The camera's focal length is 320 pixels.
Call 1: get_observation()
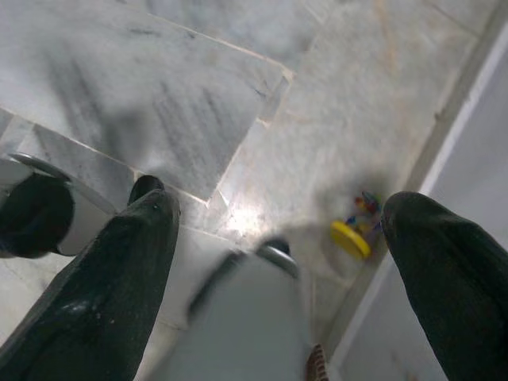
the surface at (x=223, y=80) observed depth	65.2 centimetres.
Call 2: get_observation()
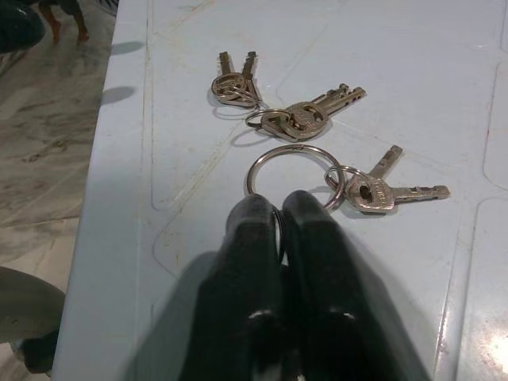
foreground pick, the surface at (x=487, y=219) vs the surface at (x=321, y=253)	The surface at (x=321, y=253).
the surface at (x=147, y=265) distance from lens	12.6 centimetres.
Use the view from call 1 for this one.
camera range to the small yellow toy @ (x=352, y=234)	55.7 centimetres.
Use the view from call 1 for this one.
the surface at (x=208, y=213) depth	64.3 centimetres.
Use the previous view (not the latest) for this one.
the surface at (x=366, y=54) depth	63.4 centimetres.
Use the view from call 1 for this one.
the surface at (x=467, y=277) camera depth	6.5 centimetres.
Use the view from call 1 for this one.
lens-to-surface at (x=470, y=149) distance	48.2 centimetres.
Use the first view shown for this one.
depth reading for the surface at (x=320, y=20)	64.4 centimetres.
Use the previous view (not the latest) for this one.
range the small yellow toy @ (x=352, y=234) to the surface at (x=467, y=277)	51.3 centimetres.
